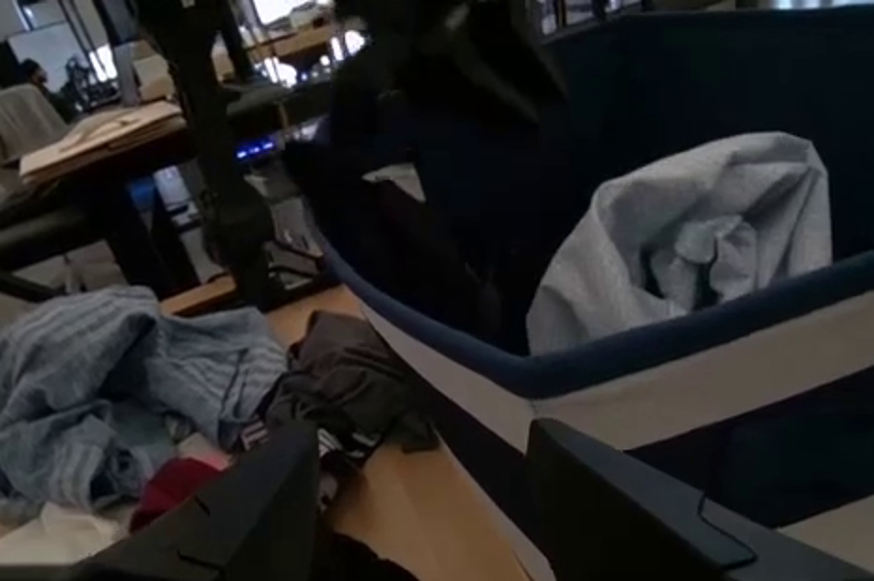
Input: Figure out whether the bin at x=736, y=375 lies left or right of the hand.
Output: Right.
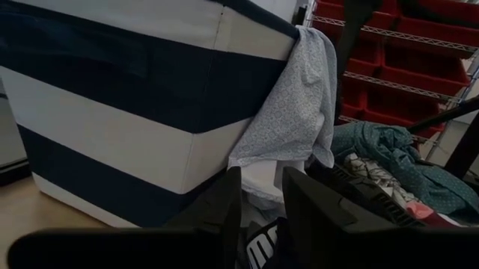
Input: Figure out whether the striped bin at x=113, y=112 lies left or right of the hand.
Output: Left.
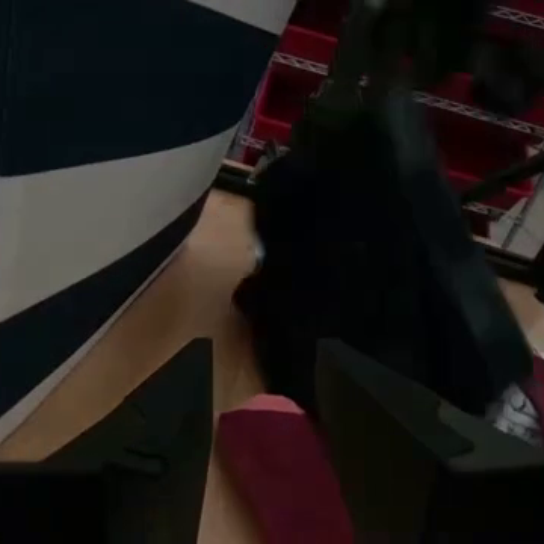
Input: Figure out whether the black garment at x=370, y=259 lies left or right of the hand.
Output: Right.
